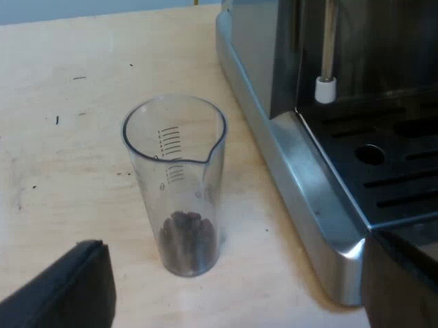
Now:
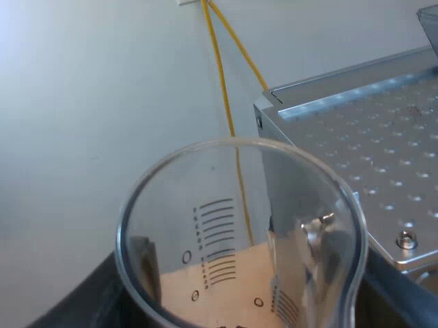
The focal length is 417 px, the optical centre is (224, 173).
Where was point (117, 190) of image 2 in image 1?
out of view
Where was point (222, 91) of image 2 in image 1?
out of view
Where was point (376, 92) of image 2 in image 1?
out of view
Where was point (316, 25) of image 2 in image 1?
out of view
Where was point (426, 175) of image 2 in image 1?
out of view
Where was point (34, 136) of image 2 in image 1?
out of view
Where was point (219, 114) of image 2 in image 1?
out of view
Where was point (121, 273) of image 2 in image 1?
on the gripper
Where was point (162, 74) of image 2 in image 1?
out of view
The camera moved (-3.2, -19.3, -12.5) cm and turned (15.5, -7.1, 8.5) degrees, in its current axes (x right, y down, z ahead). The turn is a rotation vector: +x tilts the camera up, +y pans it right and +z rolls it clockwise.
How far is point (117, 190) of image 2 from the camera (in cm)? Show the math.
Match in image 1: out of view, so can't triangulate
Depth by eye: about 113.2 cm
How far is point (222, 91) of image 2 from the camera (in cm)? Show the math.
Match in image 1: out of view, so can't triangulate
Depth by eye: about 106.2 cm
